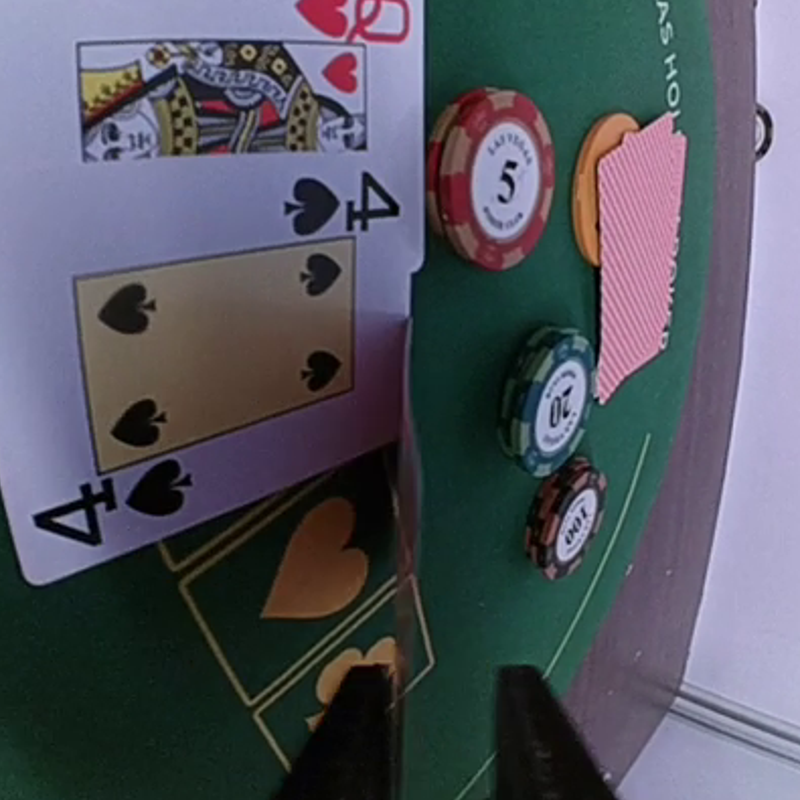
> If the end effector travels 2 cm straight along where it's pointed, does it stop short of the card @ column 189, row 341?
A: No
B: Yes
B
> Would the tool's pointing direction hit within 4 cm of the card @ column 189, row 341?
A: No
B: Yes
A
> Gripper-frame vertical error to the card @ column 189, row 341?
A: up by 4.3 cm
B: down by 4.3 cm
A
